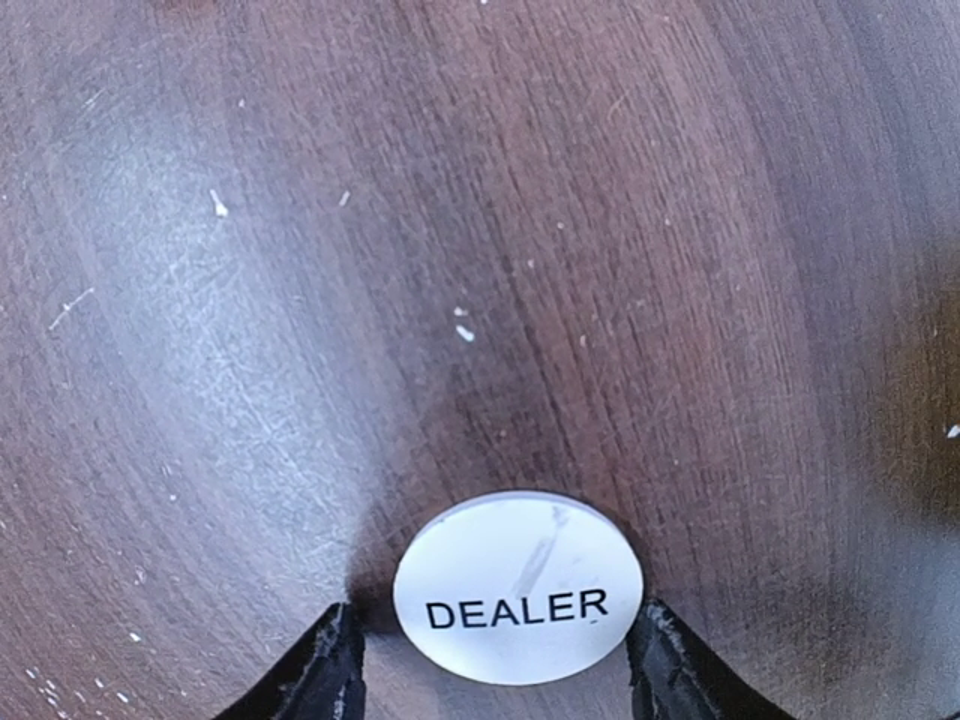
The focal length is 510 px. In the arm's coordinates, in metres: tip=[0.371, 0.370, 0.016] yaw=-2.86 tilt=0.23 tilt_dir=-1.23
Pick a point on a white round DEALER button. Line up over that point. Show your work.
White round DEALER button: at (518, 588)
Spot straight below the gripper: (495, 628)
Offset right in the picture ≈ 0.004 m
Offset up in the picture ≈ 0.012 m
Picture right, in the arm's axes = (cos(yaw), sin(yaw)) = (cos(-2.86), sin(-2.86)) = (-0.961, -0.278)
Picture up, in the arm's axes = (-sin(yaw), cos(yaw)) = (0.278, -0.961)
Move = offset right · picture right + offset up · picture up = 0.004 · (-0.961, -0.278) + 0.012 · (0.278, -0.961) = (-0.001, -0.013) m
Goal = tip + move = (0.371, 0.370) + (-0.001, -0.013) = (0.370, 0.357) m
Length of the move = √((-0.001)² + (-0.013)²) = 0.013 m
Lined up to begin with (within 0.02 m)? 0.013 < 0.02, so yes
